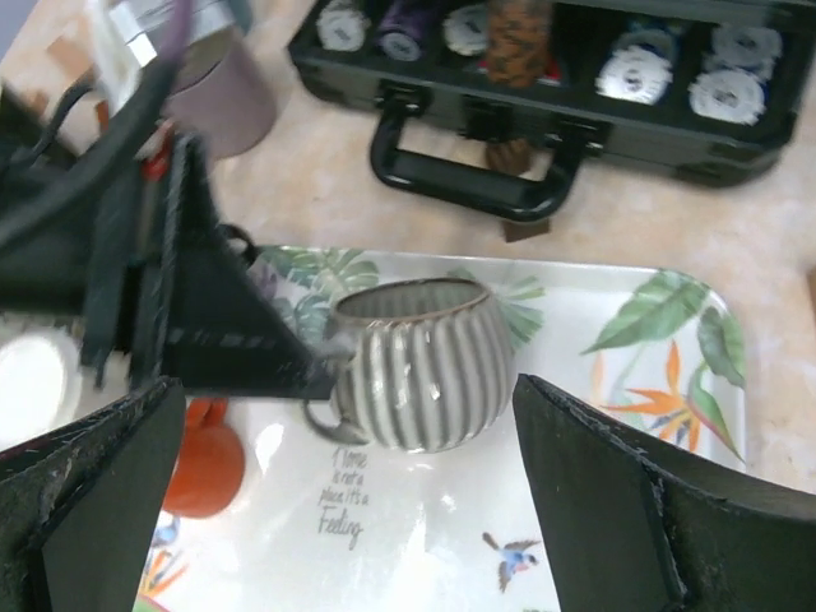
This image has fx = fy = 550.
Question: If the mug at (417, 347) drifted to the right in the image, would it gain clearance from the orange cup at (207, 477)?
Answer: yes

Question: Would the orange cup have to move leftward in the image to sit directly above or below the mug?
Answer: no

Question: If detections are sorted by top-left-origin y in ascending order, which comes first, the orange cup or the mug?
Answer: the mug

